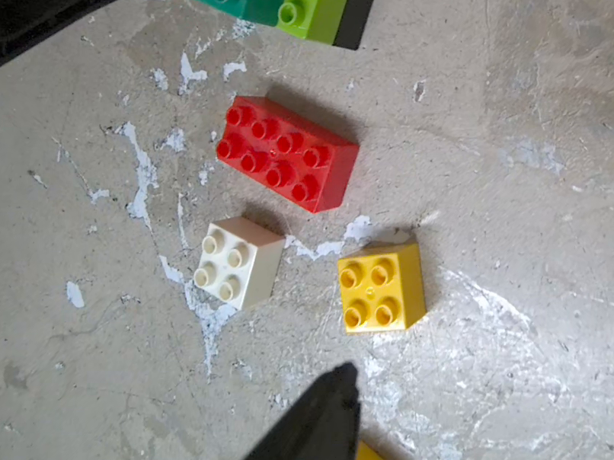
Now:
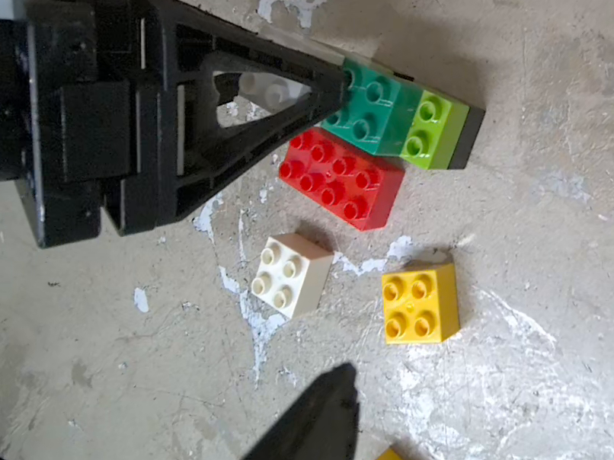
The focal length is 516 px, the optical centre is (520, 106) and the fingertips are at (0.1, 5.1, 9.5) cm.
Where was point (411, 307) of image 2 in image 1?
[372, 293]
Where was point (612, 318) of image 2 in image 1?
[589, 294]
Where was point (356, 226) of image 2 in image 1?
[308, 208]
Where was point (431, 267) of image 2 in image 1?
[392, 250]
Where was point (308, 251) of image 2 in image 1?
[255, 237]
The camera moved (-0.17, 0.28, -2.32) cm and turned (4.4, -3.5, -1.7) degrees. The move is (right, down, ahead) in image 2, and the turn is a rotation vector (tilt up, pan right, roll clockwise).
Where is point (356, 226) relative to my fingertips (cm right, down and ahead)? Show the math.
In image 1: (308, 208)
Lens distortion: small
Corrected for the turn = (308, 208) rotated by (-4.4, 3.5, 1.7) degrees = (337, 241)
Disparity in x = 337 − 356 = -19 px
Pixels from centre = 337 − 520 = -183 px
Depth = (focal length × move right − pixels from centre × move ahead) ÷ disparity = (516 × (-0.17) − (-183) × (-2.32)) ÷ (-19) = (-87.72 − 424.56) ÷ (-19) = -512.28 ÷ (-19) = 27.0 cm
Right of the camera ≈ -8.6 cm
Down from the camera ≈ 5.9 cm
From the fingertips = (right, down, depth) − fingertips = (-8.6, 5.9, 27.0) − (0.1, 5.1, 9.5) = (-8.7, 0.8, 17.5) cm
Between the fingers? no
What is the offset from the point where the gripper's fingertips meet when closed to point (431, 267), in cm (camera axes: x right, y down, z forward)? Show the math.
In image 1: (392, 250)
Lens distortion: small, but non-square pixels can throw off triangulation
Estimated depth ≈ 26.0 cm
Right of the camera ≈ -4.5 cm
Down from the camera ≈ 7.6 cm
From the fingertips = (right, down, depth) − fingertips = (-4.5, 7.6, 26.0) − (0.1, 5.1, 9.5) = (-4.6, 2.5, 16.5) cm
Between the fingers? no
